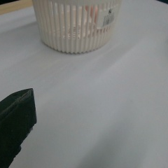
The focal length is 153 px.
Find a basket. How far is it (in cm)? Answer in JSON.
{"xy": [75, 24], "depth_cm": 22.1}
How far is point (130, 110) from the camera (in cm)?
20.2
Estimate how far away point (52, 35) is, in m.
0.243
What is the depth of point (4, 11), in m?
0.383
